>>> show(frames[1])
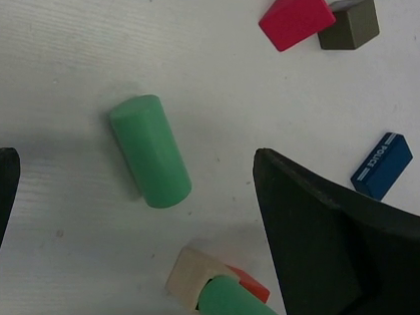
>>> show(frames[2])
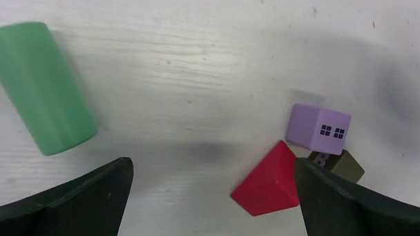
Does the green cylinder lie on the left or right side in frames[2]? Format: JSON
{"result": "left"}
